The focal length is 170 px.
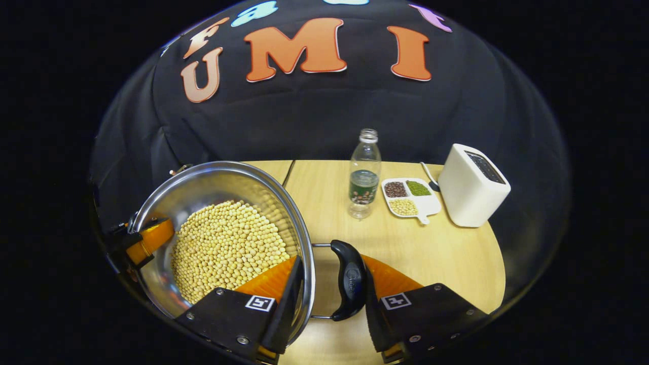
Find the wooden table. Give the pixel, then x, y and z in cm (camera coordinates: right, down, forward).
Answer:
(405,248), at (16.5, 14.5, 28.1)

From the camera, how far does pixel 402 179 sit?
443 millimetres

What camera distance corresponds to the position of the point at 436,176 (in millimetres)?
467

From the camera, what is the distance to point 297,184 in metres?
0.47

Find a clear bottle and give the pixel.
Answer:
[364, 175]

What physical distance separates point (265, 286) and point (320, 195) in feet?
1.17

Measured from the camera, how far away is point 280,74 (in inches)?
15.66

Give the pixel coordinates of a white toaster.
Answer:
(472,185)

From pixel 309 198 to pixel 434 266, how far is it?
0.35 metres

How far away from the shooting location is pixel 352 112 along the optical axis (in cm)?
50.2

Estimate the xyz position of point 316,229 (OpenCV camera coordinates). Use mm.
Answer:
(-19, 109, 344)

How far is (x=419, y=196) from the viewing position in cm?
37.7

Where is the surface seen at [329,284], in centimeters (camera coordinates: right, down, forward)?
(0.7, 19.7, 24.0)

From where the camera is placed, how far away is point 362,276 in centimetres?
9.7

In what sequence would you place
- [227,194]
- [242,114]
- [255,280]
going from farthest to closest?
1. [242,114]
2. [227,194]
3. [255,280]

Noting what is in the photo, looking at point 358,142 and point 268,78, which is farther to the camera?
point 358,142

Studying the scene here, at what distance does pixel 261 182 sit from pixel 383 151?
546 mm

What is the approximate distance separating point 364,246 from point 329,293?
0.13 metres

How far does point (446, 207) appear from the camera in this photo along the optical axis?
333 mm

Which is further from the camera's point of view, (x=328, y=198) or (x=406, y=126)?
(x=406, y=126)
